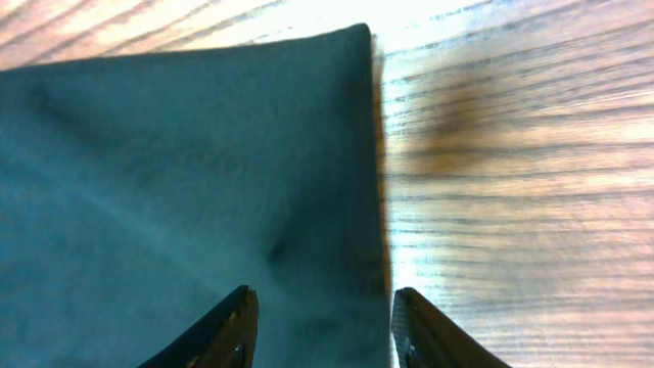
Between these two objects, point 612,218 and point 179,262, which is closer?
point 612,218

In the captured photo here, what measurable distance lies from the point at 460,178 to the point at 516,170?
0.061 feet

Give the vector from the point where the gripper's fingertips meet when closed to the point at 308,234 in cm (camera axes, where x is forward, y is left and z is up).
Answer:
(4.1, 0.6, 1.4)

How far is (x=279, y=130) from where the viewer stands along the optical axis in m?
0.126

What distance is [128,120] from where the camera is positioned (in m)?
0.139

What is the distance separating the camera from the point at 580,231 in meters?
0.117

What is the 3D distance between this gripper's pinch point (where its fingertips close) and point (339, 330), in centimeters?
6.3

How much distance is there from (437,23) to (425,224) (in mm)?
72

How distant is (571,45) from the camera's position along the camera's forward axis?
0.328 feet

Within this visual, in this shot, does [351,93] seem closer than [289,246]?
Yes

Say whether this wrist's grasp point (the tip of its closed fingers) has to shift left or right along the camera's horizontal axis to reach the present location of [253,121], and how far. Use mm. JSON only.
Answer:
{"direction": "left", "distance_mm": 27}

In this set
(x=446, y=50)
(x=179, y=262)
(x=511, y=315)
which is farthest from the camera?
(x=179, y=262)

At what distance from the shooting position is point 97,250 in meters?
0.169

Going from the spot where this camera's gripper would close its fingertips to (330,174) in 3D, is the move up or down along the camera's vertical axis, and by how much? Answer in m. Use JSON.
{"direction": "up", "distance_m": 0.038}

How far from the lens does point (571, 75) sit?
4.03 inches

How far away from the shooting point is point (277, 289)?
14.6 cm

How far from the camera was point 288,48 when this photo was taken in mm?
118

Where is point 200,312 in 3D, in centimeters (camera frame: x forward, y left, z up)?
(16.4, 6.1, -6.5)

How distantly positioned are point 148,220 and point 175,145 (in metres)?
0.039

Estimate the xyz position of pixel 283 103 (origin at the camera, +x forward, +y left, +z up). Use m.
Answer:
(0.122, 0.015, 0.029)

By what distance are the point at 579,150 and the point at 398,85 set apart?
0.064 m

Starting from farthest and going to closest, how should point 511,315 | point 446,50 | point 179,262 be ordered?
point 179,262 → point 511,315 → point 446,50

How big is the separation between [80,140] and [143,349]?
0.384 ft

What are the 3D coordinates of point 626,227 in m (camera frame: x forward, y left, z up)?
(0.113, -0.104, -0.015)

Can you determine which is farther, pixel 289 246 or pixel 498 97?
pixel 289 246

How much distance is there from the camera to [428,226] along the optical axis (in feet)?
0.425

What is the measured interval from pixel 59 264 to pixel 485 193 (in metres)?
0.214
